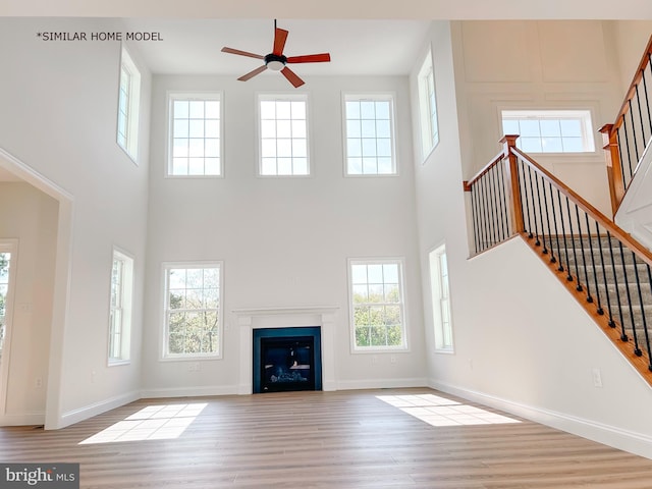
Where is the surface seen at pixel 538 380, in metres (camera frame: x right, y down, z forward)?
(1.94, 1.24, 4.54)

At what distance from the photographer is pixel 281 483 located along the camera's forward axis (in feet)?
9.51

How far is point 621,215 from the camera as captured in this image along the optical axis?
5305 millimetres

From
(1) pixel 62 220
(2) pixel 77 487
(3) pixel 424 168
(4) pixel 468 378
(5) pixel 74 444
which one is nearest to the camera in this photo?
(2) pixel 77 487

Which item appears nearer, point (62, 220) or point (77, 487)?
point (77, 487)

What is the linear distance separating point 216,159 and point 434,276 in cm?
424

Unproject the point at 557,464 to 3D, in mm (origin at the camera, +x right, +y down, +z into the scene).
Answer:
(1473, 1395, 3150)

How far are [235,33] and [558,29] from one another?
474 cm

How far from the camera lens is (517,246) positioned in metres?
4.86

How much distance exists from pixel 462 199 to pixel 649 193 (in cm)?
208

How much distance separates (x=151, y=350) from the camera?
7.91 m

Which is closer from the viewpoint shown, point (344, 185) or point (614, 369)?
point (614, 369)

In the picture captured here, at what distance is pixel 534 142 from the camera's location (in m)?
6.94

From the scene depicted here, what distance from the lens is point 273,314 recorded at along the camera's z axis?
8.09 meters

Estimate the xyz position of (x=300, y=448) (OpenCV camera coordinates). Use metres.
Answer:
(-0.20, 1.56, 3.79)

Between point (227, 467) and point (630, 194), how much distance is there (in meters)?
4.70

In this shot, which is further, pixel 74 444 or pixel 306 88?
pixel 306 88

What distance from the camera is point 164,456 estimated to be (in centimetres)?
363

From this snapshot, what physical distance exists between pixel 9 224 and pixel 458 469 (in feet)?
18.4

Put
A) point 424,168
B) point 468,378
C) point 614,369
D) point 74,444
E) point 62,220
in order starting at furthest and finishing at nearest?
point 424,168 → point 468,378 → point 62,220 → point 74,444 → point 614,369

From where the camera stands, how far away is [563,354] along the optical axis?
4.14 m

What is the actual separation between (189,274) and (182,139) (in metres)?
2.42

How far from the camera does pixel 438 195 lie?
741 centimetres
